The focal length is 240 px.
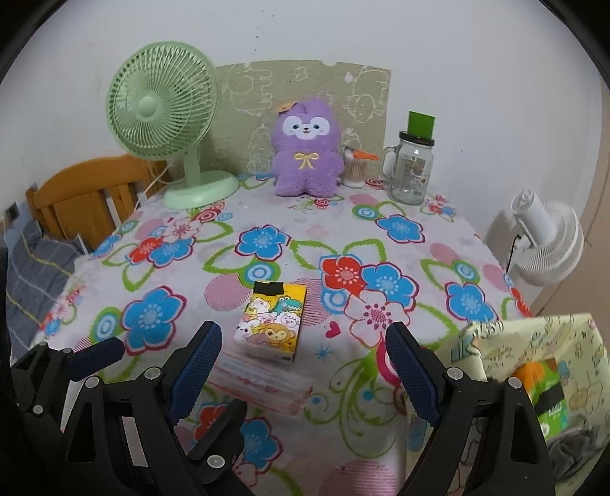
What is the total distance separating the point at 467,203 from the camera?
1.814 ft

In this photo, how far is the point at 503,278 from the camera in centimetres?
26.5

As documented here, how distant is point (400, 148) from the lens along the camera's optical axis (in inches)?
14.94

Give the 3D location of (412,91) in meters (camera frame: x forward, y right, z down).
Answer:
(0.392, 0.251, -0.390)

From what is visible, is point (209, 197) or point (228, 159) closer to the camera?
point (209, 197)

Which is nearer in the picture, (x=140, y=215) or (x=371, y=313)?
(x=371, y=313)

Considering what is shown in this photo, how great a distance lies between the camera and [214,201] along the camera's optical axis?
420 mm

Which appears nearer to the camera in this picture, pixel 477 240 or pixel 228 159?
pixel 477 240

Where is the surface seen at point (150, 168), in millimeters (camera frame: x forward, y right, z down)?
(481, -396, -240)

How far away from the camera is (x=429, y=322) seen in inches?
8.45

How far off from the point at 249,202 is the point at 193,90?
8.98 inches

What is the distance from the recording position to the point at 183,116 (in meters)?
0.27

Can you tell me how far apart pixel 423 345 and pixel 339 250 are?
16.3cm

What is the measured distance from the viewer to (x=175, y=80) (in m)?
0.23

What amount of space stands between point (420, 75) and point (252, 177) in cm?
47.8

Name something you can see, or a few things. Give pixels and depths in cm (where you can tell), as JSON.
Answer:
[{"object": "wooden chair", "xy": [92, 198]}, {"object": "purple plush toy", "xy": [305, 148], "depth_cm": 39.3}, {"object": "toothpick holder", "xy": [355, 170], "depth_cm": 45.6}, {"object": "green lid", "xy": [421, 125], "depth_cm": 33.5}, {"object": "cartoon-printed tissue pack", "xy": [272, 323], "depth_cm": 18.7}, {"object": "pale patterned fabric bin", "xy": [534, 343]}]

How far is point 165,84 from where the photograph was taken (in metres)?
0.23

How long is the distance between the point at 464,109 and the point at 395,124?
0.686ft
